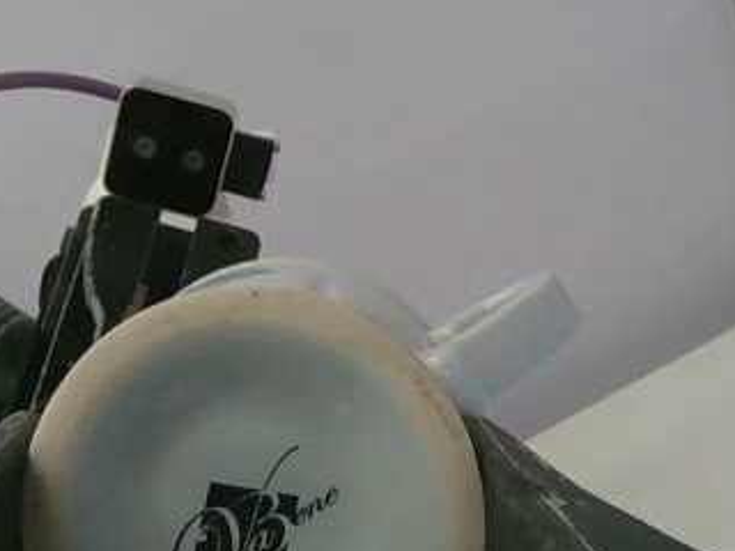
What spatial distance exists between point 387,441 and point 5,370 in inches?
9.71

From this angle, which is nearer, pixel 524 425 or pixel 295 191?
pixel 295 191

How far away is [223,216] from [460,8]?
1.691ft

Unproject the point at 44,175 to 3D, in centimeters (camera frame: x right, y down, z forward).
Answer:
(-26.5, -8.2, 72.1)

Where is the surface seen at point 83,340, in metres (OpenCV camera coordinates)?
(-0.086, 0.020, 0.266)

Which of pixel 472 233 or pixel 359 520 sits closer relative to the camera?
pixel 359 520

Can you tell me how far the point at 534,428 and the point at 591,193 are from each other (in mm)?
234

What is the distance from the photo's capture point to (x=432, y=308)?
2.773ft

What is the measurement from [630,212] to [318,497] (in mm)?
795

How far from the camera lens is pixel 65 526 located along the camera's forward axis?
120mm

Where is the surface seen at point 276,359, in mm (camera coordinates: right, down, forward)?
(-13, 12, 128)

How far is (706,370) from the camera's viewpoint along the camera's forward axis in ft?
2.698

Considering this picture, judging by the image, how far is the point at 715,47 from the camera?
0.860 meters

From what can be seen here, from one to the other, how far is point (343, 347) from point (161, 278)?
15.6 cm

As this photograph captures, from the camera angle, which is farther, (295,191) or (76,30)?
(295,191)

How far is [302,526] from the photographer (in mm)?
129

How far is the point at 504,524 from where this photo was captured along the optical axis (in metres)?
0.114

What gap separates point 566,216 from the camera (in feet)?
2.821

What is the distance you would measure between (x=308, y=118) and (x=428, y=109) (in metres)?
0.106

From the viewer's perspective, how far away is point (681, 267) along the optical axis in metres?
0.907

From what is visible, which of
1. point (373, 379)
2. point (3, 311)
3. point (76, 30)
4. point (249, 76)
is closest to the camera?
point (373, 379)

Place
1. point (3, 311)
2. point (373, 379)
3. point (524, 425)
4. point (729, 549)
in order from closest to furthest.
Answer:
point (373, 379)
point (3, 311)
point (729, 549)
point (524, 425)

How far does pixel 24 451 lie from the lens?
120mm
